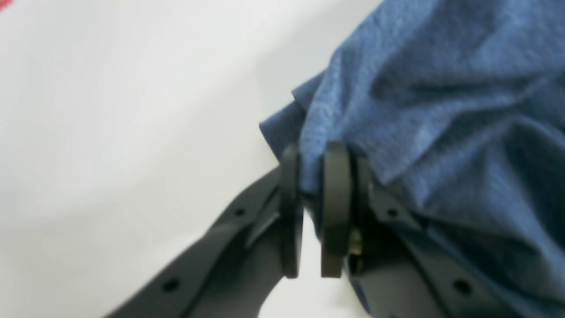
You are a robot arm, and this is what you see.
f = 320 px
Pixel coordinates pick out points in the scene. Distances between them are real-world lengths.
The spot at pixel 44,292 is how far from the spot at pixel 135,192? 12.8cm
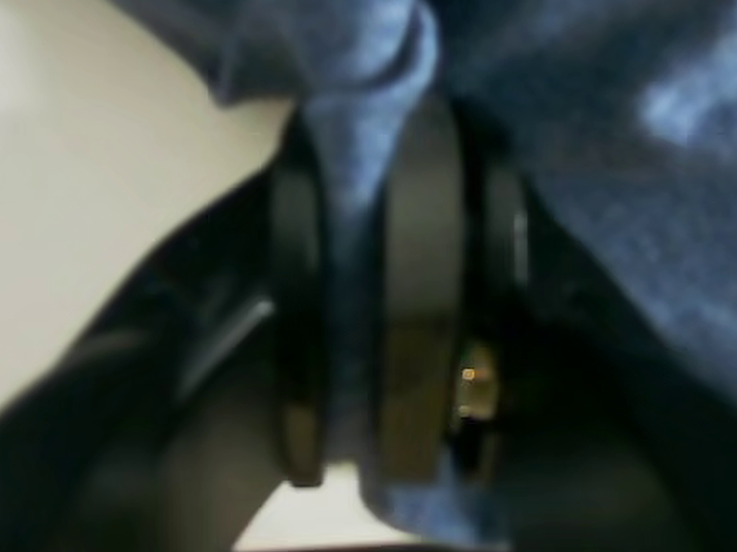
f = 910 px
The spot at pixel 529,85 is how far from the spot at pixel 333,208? 3.7cm
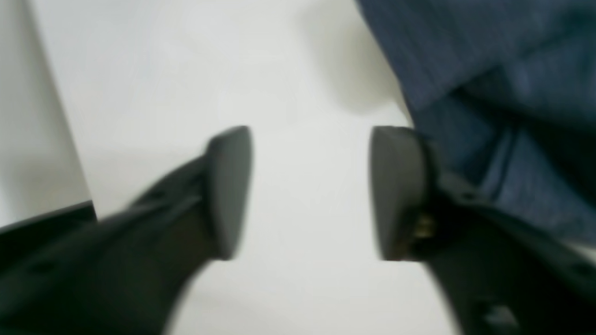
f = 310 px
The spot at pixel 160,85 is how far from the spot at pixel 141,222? 22.7cm
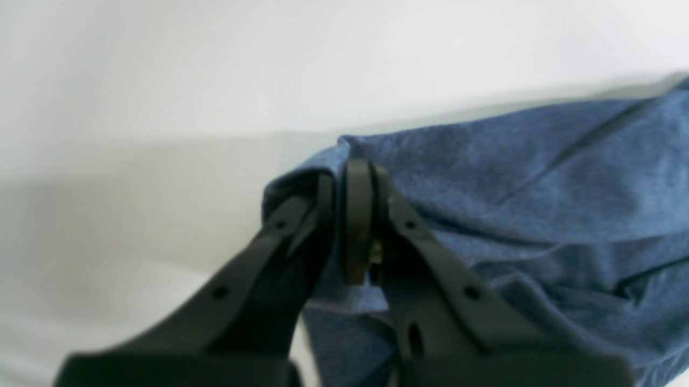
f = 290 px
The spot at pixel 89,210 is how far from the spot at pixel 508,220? 19.3cm
